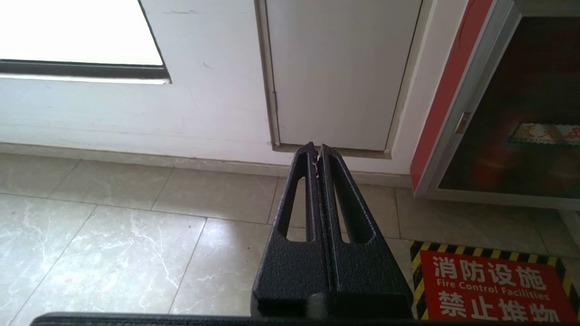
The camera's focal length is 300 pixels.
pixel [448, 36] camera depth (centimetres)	96.2
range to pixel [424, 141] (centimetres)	118.0
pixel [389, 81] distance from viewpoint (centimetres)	114.2
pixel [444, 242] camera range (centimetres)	128.0
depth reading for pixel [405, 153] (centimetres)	134.6
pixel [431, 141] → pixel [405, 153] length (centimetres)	24.3
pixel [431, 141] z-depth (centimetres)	110.5
